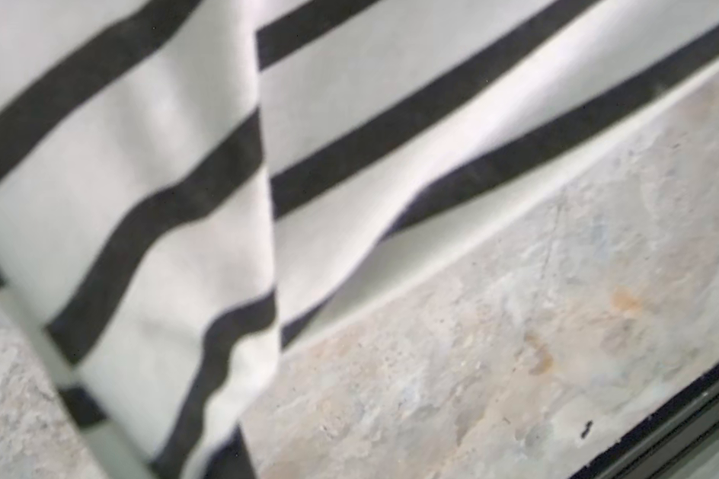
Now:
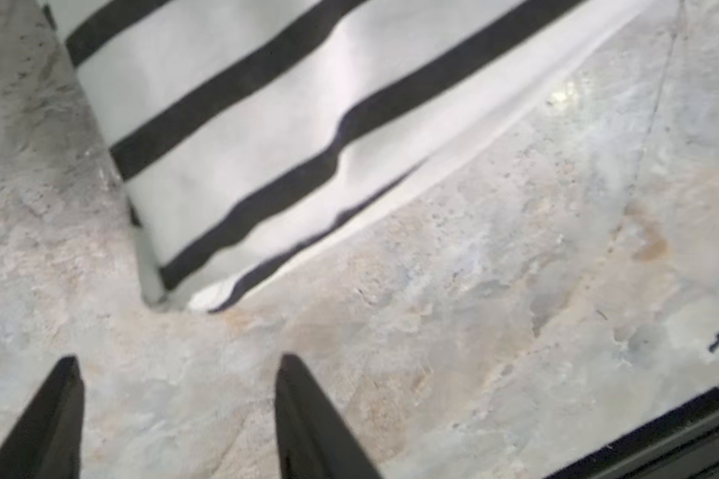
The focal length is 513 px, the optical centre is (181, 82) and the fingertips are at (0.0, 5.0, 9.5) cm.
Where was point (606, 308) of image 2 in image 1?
[510, 415]
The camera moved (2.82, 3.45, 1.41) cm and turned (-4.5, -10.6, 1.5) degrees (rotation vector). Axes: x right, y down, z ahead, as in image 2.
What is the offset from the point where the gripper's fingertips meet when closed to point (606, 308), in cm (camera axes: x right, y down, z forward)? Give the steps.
Same point in image 1: (510, 415)
Lens distortion: small, but non-square pixels can throw off triangulation
Depth ≈ 17.3 cm
Right of the camera ≈ 14.4 cm
Down from the camera ≈ 7.2 cm
Offset = (right, down, depth) - fingertips = (14.4, 7.2, 17.3) - (0.0, 5.0, 9.5) = (14.4, 2.2, 7.8) cm
Is that point where the fingertips would close? no
